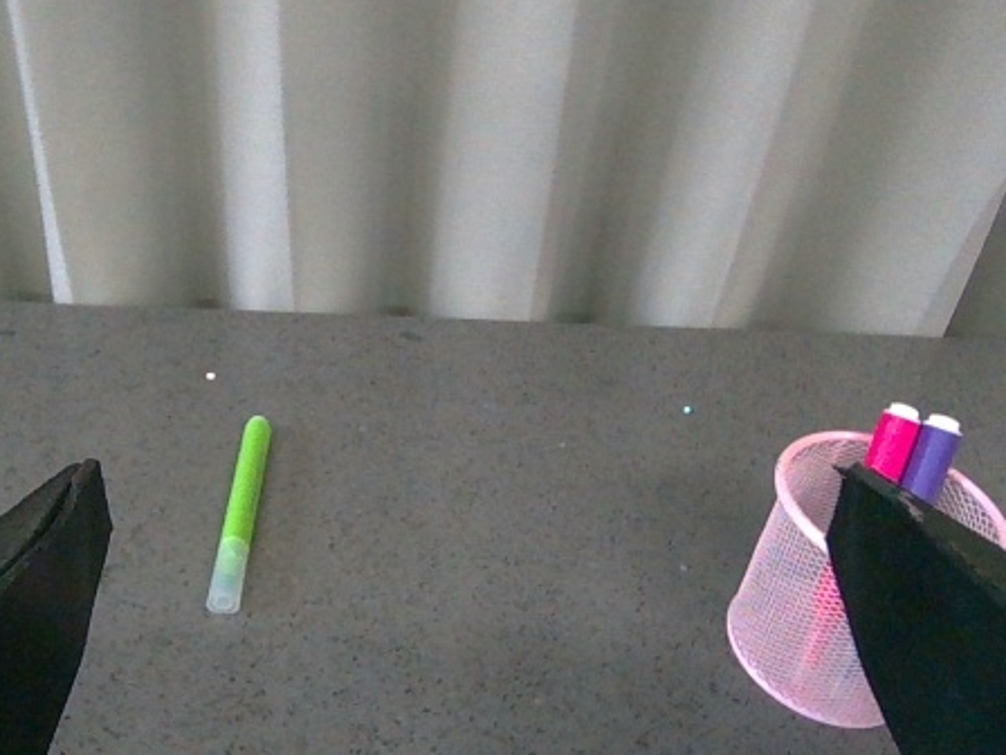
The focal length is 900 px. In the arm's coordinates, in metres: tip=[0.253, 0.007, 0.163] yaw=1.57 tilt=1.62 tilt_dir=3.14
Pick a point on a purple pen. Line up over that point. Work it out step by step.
Purple pen: pixel (933, 455)
Where the gripper would land: below the image
Gap right in the image ≈ 0.212 m
Gap up in the image ≈ 0.199 m
Image right, in the arm's axes = (cos(yaw), sin(yaw)) = (cos(1.57), sin(1.57)) = (0.001, 1.000)
Image up, in the arm's axes = (-sin(yaw), cos(yaw)) = (-1.000, 0.001)
Move = gap right · image right + gap up · image up = 0.212 · (0.001, 1.000) + 0.199 · (-1.000, 0.001) = (-0.199, 0.212) m
Goal = tip + move = (0.253, 0.007) + (-0.199, 0.212) = (0.054, 0.219) m
Length of the move = √((-0.199)² + 0.212²) = 0.291 m
Already lined up (within 0.02 m)? 0.291 ≥ 0.02, so no
